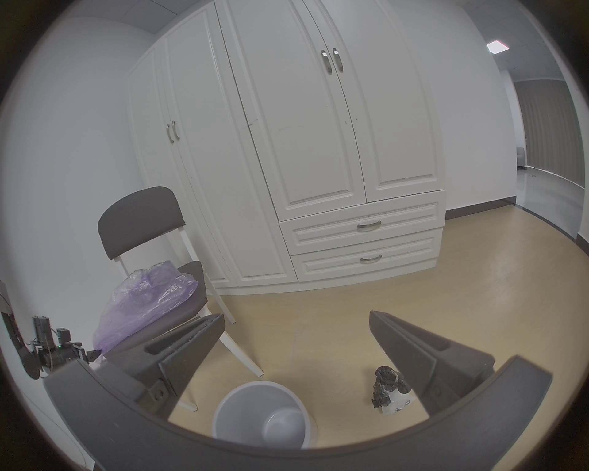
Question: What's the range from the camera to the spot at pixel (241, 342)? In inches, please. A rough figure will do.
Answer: 26 inches

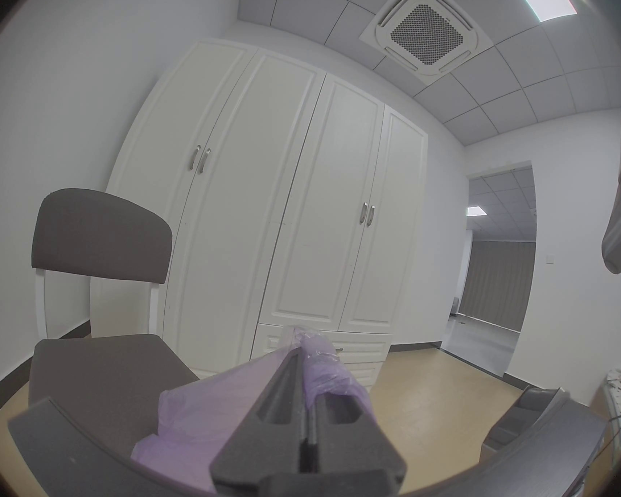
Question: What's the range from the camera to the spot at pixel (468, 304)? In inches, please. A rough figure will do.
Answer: 181 inches

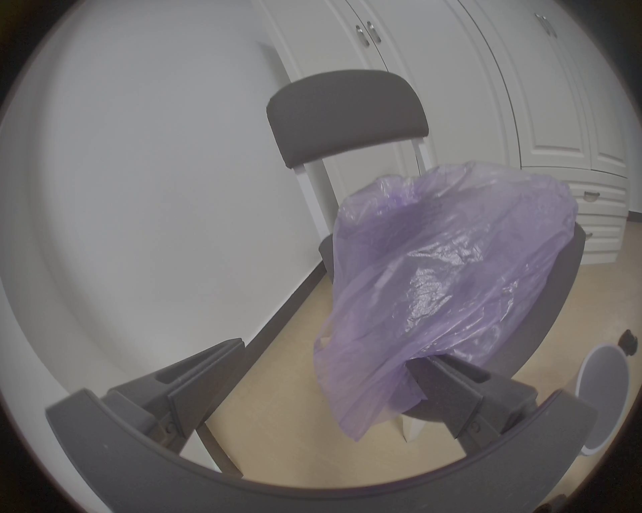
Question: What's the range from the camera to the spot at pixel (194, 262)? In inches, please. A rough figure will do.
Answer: 20 inches

